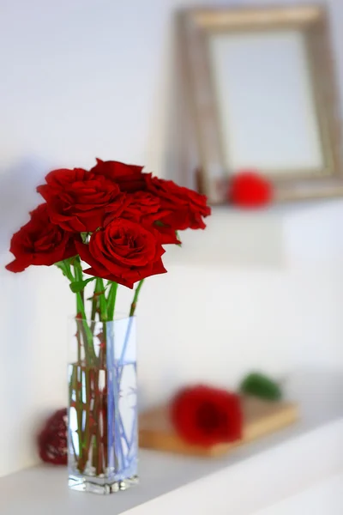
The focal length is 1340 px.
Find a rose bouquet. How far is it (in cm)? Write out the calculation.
Pixel: (101, 260)
Edges: (96, 489), (109, 162)
Size in pixels = √((109 − 96)² + (489 − 162)²) = 327 px
Physical size ≈ 36.4 cm
Depth = focal length × physical size ÷ size in pixels = 1340 × 36.4 ÷ 327 = 149.2 cm
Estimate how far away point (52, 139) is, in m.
1.603
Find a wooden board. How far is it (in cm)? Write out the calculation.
Pixel: (252, 427)
Edges: (139, 438), (297, 415)
Size in pixels = √((297 − 139)² + (438 − 415)²) = 160 px
Physical size ≈ 20.8 cm
Depth = focal length × physical size ÷ size in pixels = 1340 × 20.8 ÷ 160 = 174.2 cm
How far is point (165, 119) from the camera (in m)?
1.785
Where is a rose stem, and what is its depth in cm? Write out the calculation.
Pixel: (129, 326)
Edges: (119, 384), (142, 279)
Size in pixels = √((142 − 119)² + (384 − 279)²) = 107 px
Physical size ≈ 12.3 cm
Depth = focal length × physical size ÷ size in pixels = 1340 × 12.3 ÷ 107 = 154.0 cm
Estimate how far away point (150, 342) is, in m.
1.777
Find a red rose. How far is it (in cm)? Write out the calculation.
Pixel: (123, 252)
Edges: (78, 251), (163, 253)
Size in pixels = √((163 − 78)² + (253 − 251)²) = 85 px
Physical size ≈ 8.8 cm
Depth = focal length × physical size ÷ size in pixels = 1340 × 8.8 ÷ 85 = 138.7 cm
